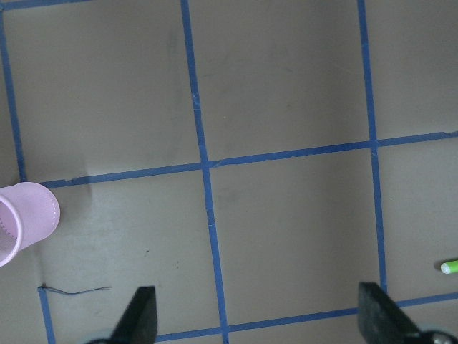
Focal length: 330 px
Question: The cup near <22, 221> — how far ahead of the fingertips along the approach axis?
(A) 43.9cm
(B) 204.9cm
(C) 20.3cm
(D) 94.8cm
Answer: (C)

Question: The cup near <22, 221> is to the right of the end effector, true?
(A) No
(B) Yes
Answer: (A)

